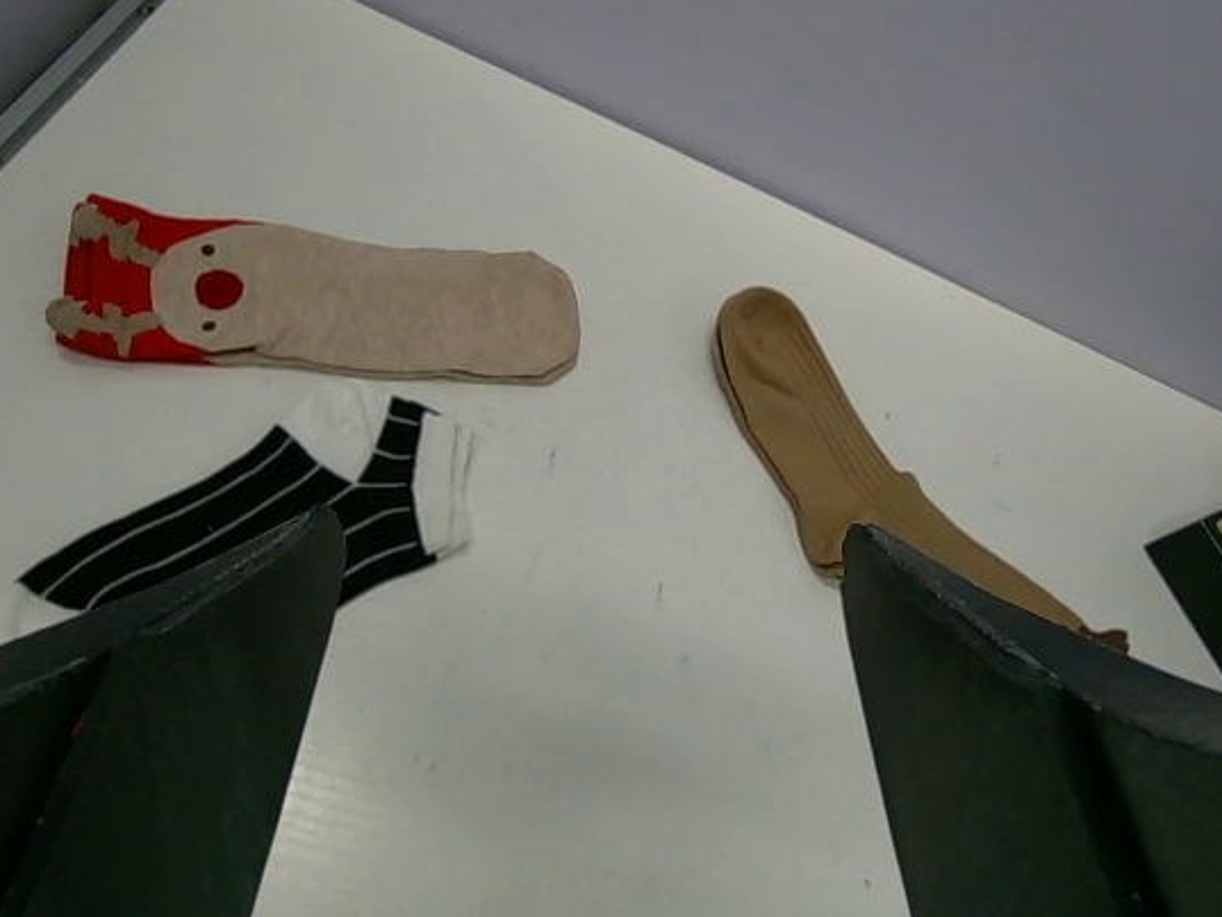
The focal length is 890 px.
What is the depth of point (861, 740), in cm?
44.1
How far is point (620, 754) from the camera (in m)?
0.396
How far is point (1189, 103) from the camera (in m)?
0.497
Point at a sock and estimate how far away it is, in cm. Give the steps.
Position in the image: (155, 285)
Edges: (65, 272), (580, 339)
Span in pixels = sqrt((580 - 65)^2 + (339 - 272)^2) = 519 px
Physical span: about 24.4 cm
Distance = focal length * physical span / span in pixels = 890 * 24.4 / 519 = 41.8 cm
